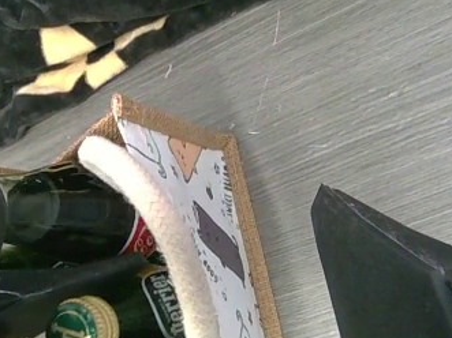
[request] how far is the bag at <247, 213> away from the gripper tips
Report lengths in centimetres.
[reply] 24.6cm
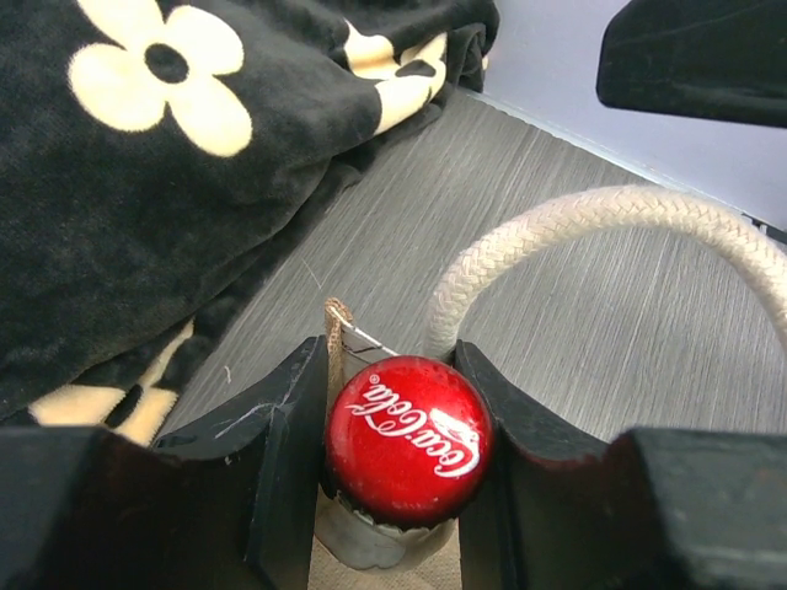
[request] how far is the bottle cap at <408, 438> away from the gripper tips
Report lengths in centimetres.
[reply] 6.3cm
